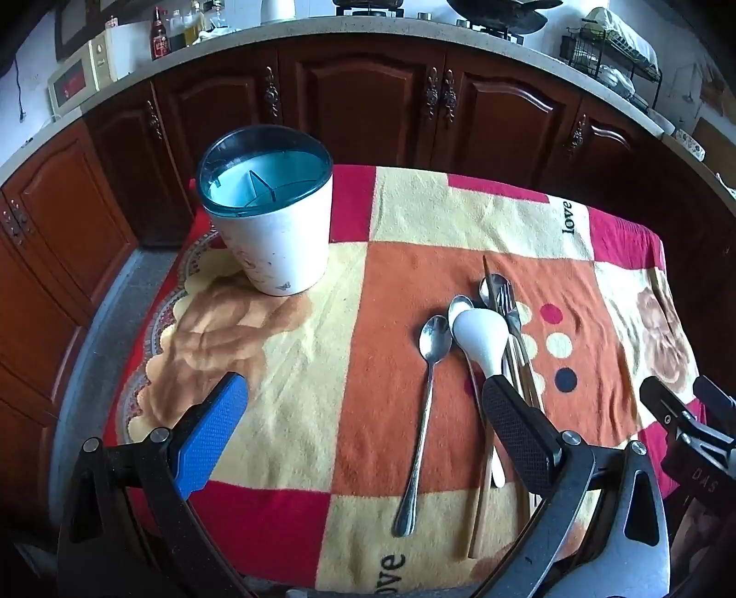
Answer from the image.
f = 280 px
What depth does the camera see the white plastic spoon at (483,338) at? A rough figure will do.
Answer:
0.24 m.
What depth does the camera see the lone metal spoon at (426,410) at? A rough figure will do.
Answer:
0.21 m.
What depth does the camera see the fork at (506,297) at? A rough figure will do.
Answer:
0.27 m.
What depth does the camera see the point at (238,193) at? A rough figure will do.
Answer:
0.25 m.
